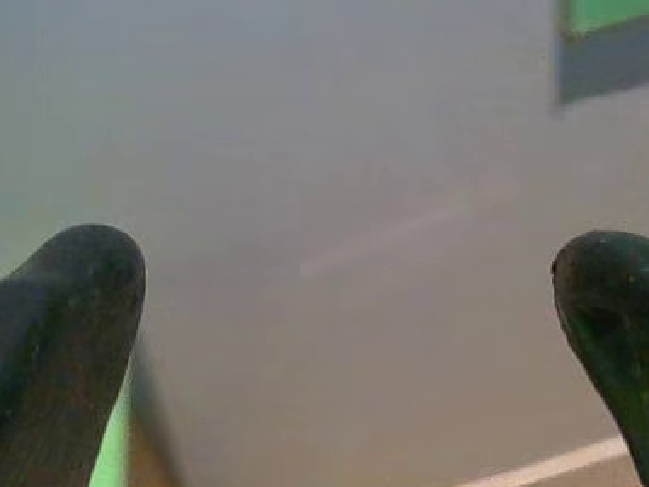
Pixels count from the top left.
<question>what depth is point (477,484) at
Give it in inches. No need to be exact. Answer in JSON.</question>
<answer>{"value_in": 31}</answer>
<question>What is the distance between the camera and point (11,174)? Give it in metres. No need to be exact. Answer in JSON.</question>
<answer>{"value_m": 0.41}</answer>
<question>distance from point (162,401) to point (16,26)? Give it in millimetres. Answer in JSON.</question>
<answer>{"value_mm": 323}</answer>
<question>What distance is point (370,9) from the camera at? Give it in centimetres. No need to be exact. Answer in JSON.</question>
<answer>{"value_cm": 39}</answer>
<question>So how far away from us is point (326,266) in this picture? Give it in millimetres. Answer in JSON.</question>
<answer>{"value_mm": 523}</answer>
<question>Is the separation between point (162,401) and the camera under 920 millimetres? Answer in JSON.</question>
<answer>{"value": true}</answer>
